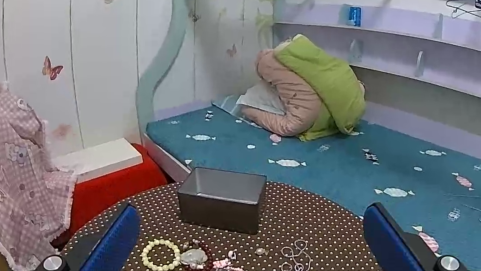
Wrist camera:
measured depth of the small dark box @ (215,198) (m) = 0.445
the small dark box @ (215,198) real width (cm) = 14.5
